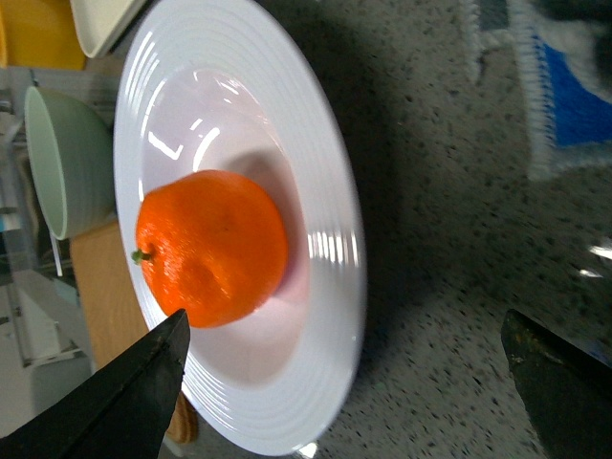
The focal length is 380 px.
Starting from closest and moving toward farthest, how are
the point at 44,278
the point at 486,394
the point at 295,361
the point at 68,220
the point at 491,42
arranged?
1. the point at 491,42
2. the point at 486,394
3. the point at 295,361
4. the point at 68,220
5. the point at 44,278

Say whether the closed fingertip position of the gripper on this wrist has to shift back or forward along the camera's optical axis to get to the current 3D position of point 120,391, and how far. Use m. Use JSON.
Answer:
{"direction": "back", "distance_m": 0.031}

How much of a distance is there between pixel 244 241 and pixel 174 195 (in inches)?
1.39

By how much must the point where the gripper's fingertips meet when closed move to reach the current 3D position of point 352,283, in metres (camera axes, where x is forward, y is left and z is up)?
(0.018, -0.006, 0.007)

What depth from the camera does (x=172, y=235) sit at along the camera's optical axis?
0.151 meters

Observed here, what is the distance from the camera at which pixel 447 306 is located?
135mm

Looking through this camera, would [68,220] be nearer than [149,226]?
No

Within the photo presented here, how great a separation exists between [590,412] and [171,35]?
200mm

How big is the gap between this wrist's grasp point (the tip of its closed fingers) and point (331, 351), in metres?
0.037

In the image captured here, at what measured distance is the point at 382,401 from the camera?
167mm

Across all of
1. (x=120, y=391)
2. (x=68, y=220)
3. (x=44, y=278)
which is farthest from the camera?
(x=44, y=278)

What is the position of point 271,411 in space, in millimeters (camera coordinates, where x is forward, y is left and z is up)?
(168, 16, -79)

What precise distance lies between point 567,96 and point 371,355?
11.9 centimetres

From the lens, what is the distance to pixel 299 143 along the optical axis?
12.6cm

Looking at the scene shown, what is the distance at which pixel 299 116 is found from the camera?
0.123 m

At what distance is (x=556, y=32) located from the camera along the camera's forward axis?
0.071 m

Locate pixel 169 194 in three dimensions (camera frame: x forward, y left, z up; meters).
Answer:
(0.159, 0.057, 0.017)

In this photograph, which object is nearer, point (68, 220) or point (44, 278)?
point (68, 220)

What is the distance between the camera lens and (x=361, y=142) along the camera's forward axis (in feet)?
0.487

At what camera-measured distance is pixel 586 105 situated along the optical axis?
0.290ft

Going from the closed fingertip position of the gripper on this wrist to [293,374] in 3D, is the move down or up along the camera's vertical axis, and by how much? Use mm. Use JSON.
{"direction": "down", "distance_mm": 34}

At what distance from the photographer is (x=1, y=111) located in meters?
0.770

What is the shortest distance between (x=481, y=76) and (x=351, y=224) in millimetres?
58

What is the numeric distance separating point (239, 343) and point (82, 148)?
0.690 feet

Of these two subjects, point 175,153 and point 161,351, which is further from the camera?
point 175,153

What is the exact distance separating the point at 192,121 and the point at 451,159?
148mm

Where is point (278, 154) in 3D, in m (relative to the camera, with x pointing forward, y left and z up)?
(0.176, 0.013, 0.037)
